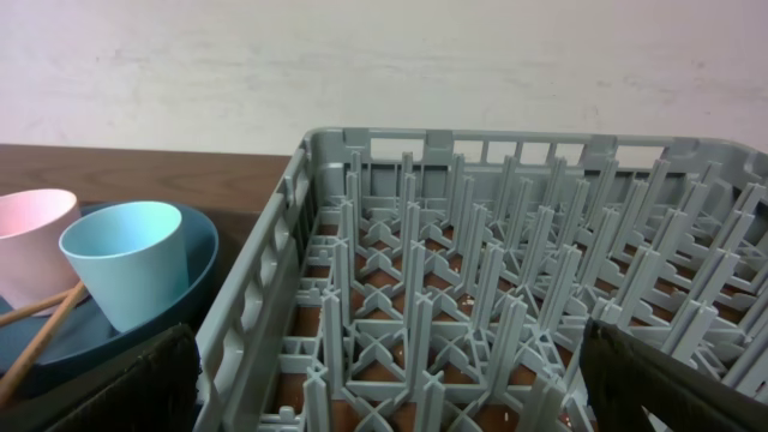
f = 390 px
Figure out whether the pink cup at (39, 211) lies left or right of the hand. Left
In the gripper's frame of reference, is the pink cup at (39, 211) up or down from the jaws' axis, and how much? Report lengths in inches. Down 2.2 in
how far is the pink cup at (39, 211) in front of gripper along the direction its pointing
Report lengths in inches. 8.2 in
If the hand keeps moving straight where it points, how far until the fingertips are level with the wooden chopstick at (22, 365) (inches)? 3.4 in
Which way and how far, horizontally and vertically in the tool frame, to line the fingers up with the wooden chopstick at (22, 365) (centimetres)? Left 19.8 cm; down 9.3 cm
